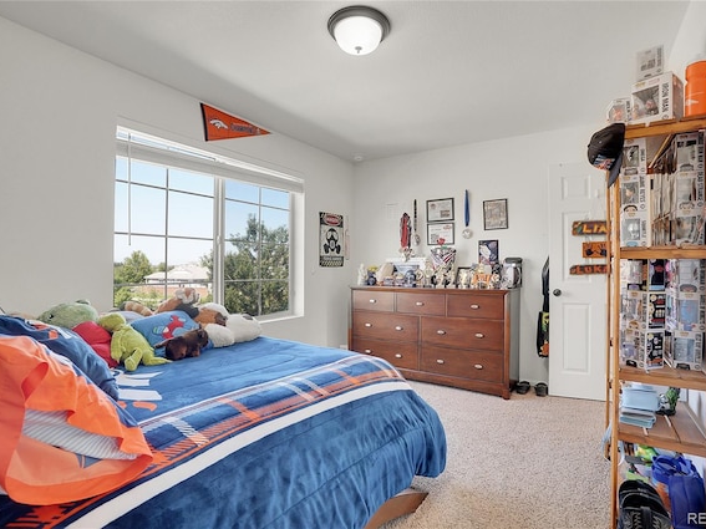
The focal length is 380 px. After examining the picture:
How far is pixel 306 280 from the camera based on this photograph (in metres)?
4.01

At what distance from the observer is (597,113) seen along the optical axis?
3.05m

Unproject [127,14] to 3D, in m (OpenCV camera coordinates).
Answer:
(-1.15, -1.28, 1.98)

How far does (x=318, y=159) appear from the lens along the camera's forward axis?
165 inches

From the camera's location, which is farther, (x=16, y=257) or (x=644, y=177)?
(x=16, y=257)

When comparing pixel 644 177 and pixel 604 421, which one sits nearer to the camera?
pixel 644 177

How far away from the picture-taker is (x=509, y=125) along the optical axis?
3.35 m

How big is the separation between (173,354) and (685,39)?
310 cm

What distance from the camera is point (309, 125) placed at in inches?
136

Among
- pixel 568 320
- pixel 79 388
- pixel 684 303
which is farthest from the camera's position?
pixel 568 320

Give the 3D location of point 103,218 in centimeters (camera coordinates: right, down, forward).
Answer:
(-158, -29, 248)

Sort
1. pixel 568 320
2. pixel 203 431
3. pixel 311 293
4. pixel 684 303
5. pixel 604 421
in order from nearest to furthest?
pixel 203 431, pixel 684 303, pixel 604 421, pixel 568 320, pixel 311 293

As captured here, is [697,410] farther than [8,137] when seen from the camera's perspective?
No

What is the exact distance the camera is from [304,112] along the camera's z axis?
3.16 meters

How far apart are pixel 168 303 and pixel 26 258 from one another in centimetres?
75

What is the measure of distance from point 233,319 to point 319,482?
4.82 ft

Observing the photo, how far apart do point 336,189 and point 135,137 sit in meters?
2.21

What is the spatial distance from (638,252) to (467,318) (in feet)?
6.62

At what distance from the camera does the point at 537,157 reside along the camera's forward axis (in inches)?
140

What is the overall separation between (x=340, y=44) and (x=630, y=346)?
79.9 inches

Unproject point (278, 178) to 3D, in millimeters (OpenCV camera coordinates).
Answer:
(-730, -845, 3753)

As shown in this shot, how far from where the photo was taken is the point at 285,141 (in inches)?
148

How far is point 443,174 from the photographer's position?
4.07 m
